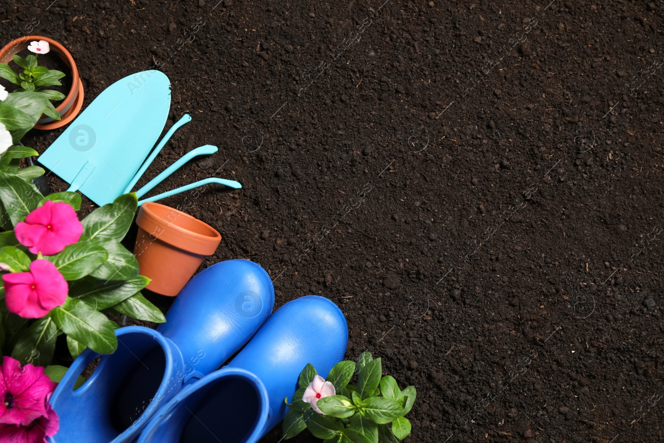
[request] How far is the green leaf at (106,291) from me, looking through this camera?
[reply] roughly 41.4 cm
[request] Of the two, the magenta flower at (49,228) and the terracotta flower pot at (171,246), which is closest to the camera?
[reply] the magenta flower
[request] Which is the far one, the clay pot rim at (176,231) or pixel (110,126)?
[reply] pixel (110,126)
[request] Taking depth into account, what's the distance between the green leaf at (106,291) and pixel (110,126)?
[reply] roughly 19.7 cm
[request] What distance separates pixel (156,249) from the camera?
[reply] roughly 49.3 cm
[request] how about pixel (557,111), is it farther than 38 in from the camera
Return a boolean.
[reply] false
